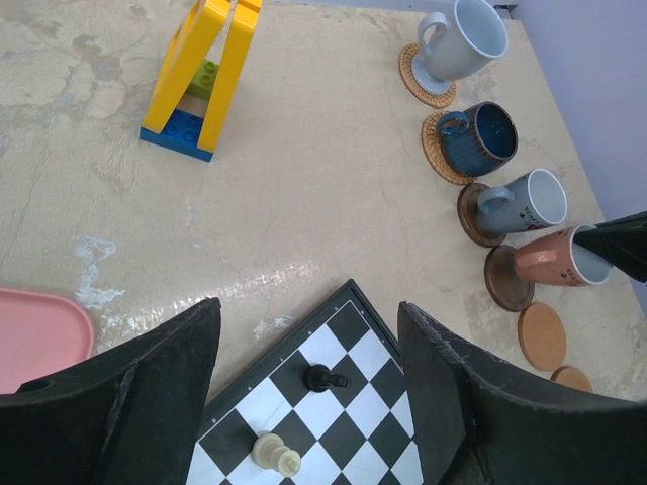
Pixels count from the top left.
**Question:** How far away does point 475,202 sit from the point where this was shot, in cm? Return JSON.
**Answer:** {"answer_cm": 52.4}

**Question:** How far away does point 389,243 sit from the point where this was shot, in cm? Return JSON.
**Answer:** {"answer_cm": 45.0}

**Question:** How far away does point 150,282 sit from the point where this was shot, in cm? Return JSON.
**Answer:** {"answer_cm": 32.7}

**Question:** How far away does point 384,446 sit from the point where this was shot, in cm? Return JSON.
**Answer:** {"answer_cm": 36.4}

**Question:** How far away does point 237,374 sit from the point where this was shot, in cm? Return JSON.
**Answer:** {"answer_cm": 34.0}

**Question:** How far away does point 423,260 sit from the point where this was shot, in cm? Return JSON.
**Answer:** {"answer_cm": 46.7}

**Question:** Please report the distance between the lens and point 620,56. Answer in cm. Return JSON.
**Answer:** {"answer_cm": 62.8}

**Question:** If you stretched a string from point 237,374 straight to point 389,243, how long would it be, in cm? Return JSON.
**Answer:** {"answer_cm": 21.7}

